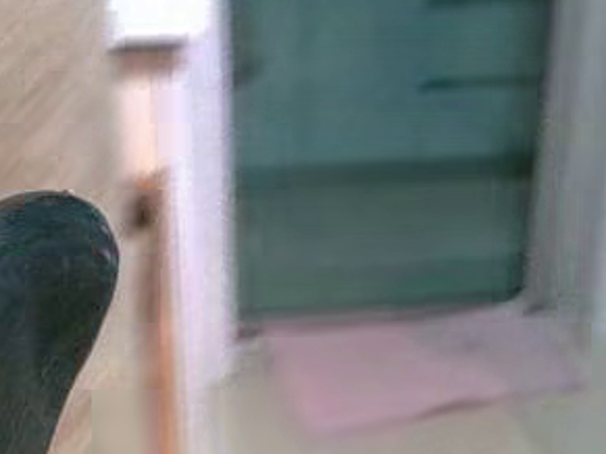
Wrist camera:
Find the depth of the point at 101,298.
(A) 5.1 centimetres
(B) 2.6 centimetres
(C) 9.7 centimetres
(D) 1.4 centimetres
(C) 9.7 centimetres
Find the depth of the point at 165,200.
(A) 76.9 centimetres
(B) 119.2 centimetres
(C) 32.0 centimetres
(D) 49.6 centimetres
(A) 76.9 centimetres
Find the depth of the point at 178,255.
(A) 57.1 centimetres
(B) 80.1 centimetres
(B) 80.1 centimetres
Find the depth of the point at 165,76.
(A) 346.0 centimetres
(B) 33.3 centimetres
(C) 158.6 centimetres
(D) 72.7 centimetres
(D) 72.7 centimetres
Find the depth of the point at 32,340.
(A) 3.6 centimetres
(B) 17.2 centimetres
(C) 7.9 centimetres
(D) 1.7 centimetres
(C) 7.9 centimetres
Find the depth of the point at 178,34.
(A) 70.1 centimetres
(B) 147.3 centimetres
(A) 70.1 centimetres
